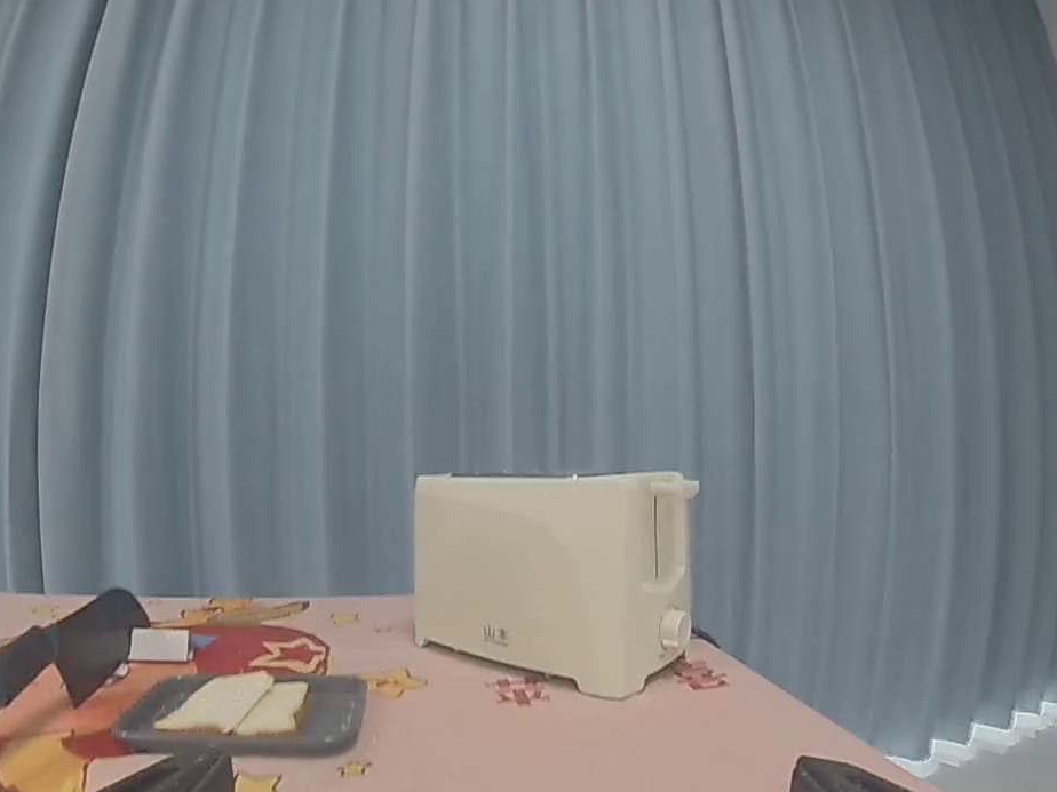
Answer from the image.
Question: Check whether the width of the toaster is under 2.4 in. Reply YES or NO.
Answer: NO

Question: Tell me how far into the scene the toaster sits, measured from the camera.
Answer: About 16.5 in from the camera.

Question: Tell me the actual length of the toaster.
Answer: Maybe 9.2 in.

